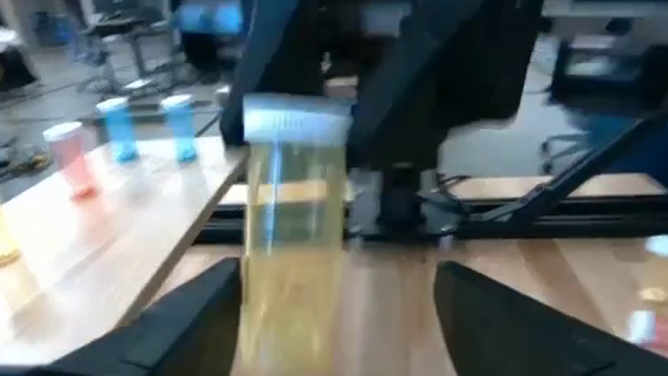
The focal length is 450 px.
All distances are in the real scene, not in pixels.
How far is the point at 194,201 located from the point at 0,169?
3773mm

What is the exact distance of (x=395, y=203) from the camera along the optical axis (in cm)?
53.5

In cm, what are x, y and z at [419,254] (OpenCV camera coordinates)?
(9.7, 7.7, 51.6)

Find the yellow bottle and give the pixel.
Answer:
[292,250]

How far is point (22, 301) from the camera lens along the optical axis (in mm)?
239

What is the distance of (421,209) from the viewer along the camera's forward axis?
0.549 m

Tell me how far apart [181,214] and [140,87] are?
516.7 cm

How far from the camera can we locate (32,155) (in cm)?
327.0

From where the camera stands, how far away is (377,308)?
1.421ft

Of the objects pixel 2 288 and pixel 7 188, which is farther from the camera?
pixel 7 188

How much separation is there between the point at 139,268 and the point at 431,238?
0.348 m

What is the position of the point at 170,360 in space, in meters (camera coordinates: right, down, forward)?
(-0.022, 0.024, 0.059)

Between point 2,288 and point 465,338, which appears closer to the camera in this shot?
point 465,338

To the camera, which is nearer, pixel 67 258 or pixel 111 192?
pixel 67 258

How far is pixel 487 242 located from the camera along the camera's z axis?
528mm

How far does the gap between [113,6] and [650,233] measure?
572.5 centimetres

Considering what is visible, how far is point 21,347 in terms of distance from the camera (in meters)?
0.204

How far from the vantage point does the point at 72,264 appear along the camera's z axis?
27.4 centimetres
